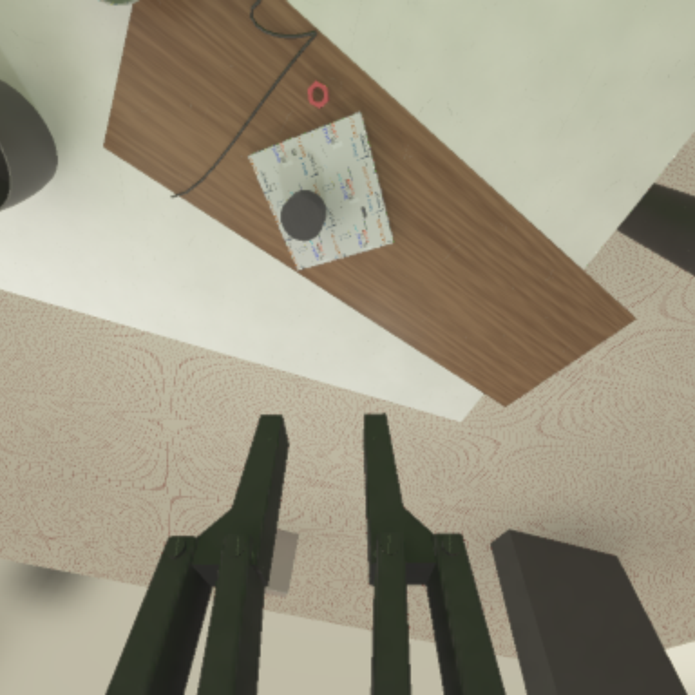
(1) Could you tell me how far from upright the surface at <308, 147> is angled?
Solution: 90 degrees.
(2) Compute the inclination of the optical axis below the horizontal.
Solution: 53 degrees.
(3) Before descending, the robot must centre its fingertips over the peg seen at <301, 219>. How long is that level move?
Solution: 68 mm.
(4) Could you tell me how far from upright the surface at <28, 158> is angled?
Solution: 6 degrees.
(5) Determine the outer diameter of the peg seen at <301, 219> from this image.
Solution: 49 mm.
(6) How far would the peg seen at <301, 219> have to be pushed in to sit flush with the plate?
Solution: 32 mm.
